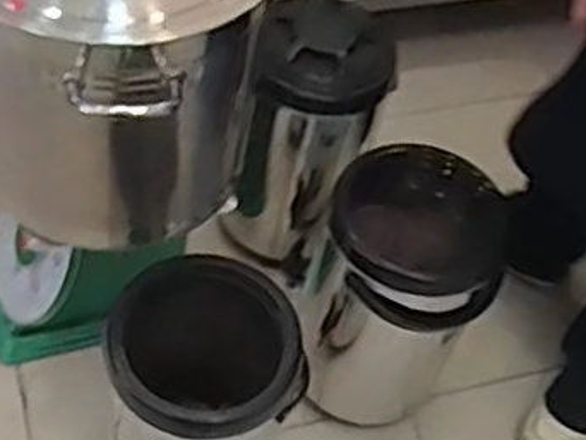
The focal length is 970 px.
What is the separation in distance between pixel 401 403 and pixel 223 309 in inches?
16.91

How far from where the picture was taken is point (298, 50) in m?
1.406

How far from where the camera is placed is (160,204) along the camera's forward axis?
127.2 cm

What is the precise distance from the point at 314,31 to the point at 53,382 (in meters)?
0.674

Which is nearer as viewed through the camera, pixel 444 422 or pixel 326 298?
pixel 326 298

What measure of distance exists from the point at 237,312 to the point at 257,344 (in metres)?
0.056

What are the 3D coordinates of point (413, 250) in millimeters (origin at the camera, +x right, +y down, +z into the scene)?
(158, 41, 1314)

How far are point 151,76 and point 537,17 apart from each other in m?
1.320

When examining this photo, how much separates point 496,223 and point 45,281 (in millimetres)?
663

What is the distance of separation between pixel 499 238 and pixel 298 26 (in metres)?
0.415

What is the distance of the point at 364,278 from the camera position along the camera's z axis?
129.0cm

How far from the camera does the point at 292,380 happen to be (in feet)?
3.666

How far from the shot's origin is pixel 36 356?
1514 millimetres

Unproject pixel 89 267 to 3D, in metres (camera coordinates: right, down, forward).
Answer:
(-0.298, 0.071, 1.398)

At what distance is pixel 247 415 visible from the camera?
3.636 feet

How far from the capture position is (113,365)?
111.6cm

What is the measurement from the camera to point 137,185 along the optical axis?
1.244m

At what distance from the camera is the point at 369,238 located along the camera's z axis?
4.292 feet

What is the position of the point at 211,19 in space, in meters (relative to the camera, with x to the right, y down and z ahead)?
(-0.087, -0.213, 1.027)
